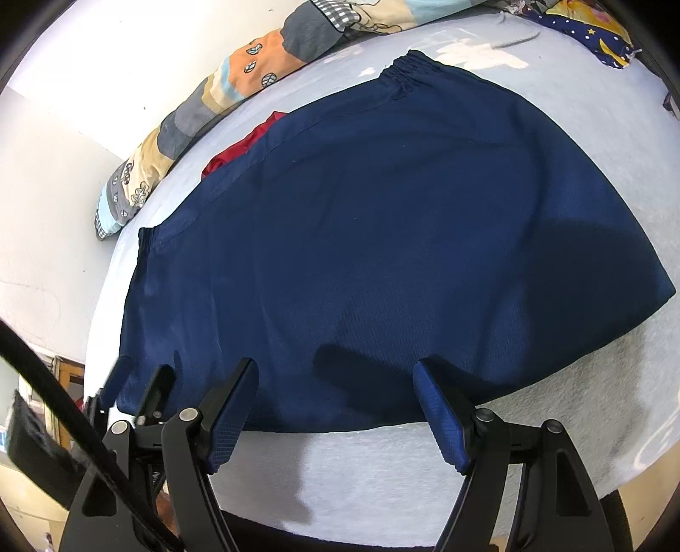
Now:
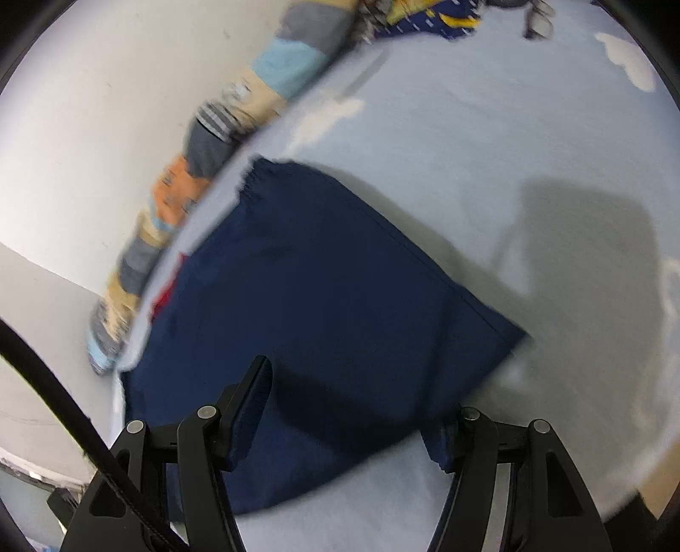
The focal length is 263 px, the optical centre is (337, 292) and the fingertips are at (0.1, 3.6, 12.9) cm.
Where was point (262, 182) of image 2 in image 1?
[426, 72]
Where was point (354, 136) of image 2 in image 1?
[524, 85]
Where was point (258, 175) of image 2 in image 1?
[419, 65]
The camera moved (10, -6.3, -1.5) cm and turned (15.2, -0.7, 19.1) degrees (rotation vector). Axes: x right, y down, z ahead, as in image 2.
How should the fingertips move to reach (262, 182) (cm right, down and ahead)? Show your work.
Same point in image 1: (426, 72)
Lens distortion: too large to triangulate
Depth by eye ~ 24.4 cm
Right of the camera ~ -7.6 cm
Down from the camera ~ -11.2 cm
Offset = (right, down, depth) - fingertips = (-7.6, -11.2, 24.4) - (0.1, 3.6, 12.9) = (-7.7, -14.8, 11.5) cm
Is that point where the fingertips would close? no
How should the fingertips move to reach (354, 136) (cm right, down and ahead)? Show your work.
Same point in image 1: (524, 85)
Lens distortion: too large to triangulate
Depth by eye ~ 20.2 cm
Right of the camera ~ 1.5 cm
Down from the camera ~ -13.7 cm
Offset = (right, down, depth) - fingertips = (1.5, -13.7, 20.2) - (0.1, 3.6, 12.9) = (1.4, -17.3, 7.3) cm
Is that point where the fingertips would close? no
